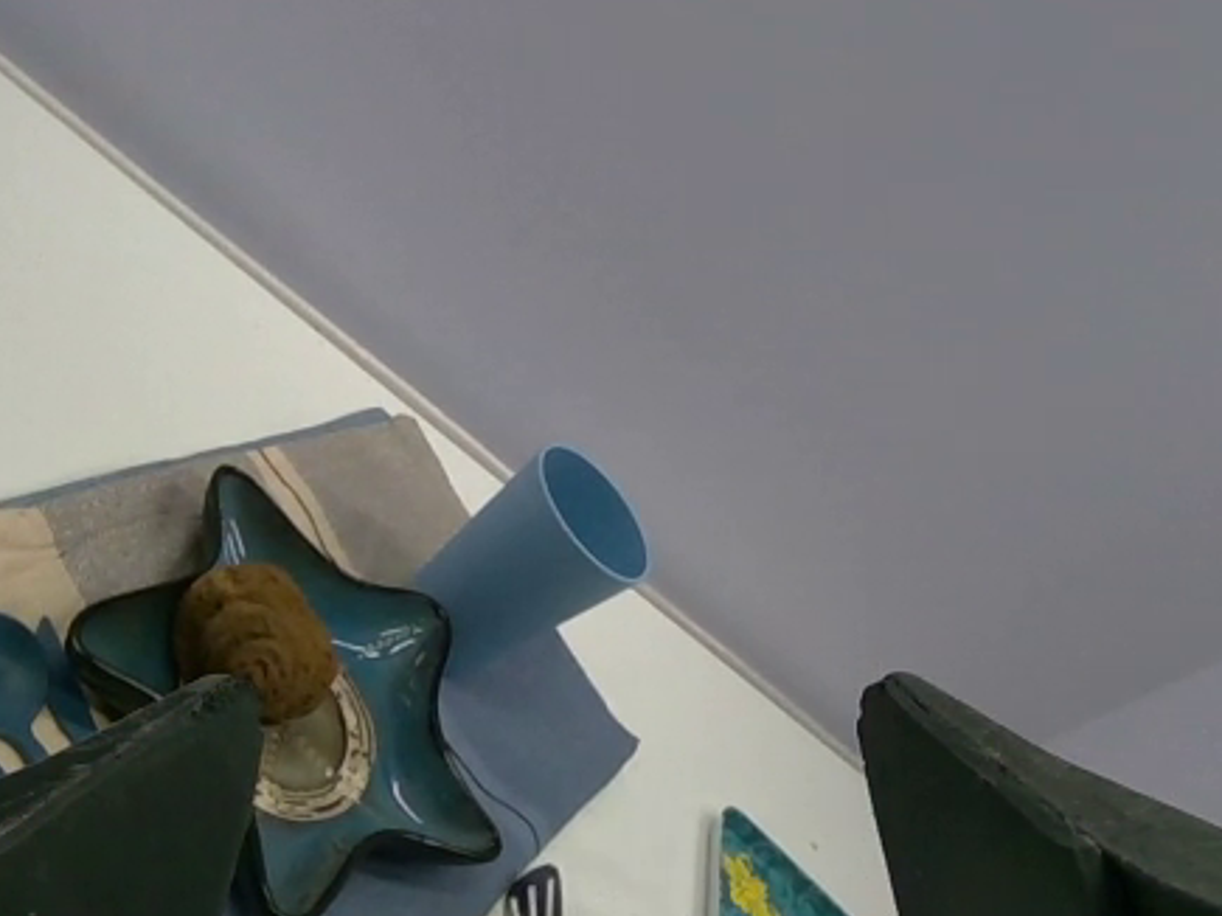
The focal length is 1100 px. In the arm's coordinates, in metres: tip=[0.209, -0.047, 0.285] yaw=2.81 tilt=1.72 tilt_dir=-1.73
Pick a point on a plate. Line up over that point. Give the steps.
Plate: pixel (360, 776)
Going straight down, the gripper lands: below the image
Gap right in the image ≈ 0.136 m
Gap up in the image ≈ 0.237 m
Image right, in the arm's axes = (cos(yaw), sin(yaw)) = (cos(2.81), sin(2.81)) = (-0.946, 0.326)
Image up, in the arm's axes = (-sin(yaw), cos(yaw)) = (-0.326, -0.946)
Move = gap right × image right + gap up × image up = 0.136 × (-0.946, 0.326) + 0.237 × (-0.326, -0.946) = (-0.206, -0.180) m
Goal = tip + move = (0.209, -0.047) + (-0.206, -0.180) = (0.003, -0.227) m
Distance to move = √((-0.206)² + (-0.180)²) = 0.274 m
Lined up to begin with (within 0.02 m)? 0.274 ≥ 0.02, so no
